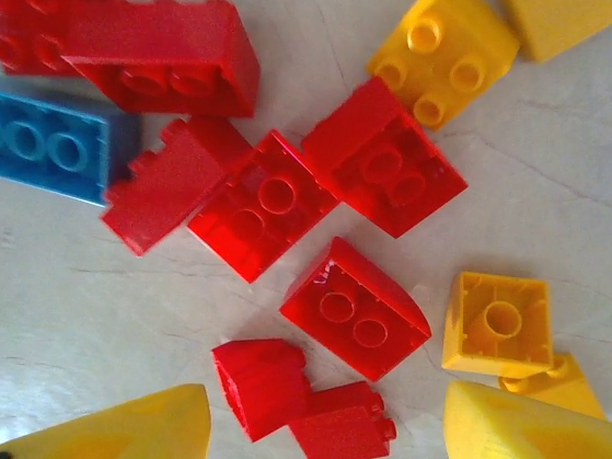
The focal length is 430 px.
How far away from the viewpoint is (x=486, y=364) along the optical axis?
14.7cm

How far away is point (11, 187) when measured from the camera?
7.42 inches

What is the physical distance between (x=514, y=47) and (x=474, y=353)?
0.330 feet

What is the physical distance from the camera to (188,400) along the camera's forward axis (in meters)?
0.081

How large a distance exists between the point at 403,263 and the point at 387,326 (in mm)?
28

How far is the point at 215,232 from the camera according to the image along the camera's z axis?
155mm

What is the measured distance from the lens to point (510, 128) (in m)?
0.144

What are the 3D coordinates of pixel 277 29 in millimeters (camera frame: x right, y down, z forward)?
(-9, -67, 146)

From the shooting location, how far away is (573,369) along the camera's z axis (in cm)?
16.2

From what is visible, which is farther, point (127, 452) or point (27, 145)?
point (27, 145)

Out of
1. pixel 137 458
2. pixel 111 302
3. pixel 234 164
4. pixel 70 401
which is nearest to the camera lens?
pixel 137 458

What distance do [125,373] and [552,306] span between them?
0.200 metres

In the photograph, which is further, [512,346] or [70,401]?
[70,401]

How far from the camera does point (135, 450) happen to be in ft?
0.208

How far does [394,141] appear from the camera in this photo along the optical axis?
13.0cm

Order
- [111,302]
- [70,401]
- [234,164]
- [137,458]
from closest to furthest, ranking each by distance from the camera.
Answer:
1. [137,458]
2. [234,164]
3. [111,302]
4. [70,401]

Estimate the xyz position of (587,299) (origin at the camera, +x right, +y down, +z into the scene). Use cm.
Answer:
(10.8, 2.7, 16.1)

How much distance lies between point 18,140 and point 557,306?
209 mm

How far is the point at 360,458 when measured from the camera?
7.51 inches

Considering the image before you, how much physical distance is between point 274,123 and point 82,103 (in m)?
0.068

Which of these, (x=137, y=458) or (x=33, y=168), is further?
(x=33, y=168)

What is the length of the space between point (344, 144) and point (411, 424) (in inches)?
5.63

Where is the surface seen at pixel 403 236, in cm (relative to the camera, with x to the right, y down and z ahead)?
(3.8, 0.3, 16.5)
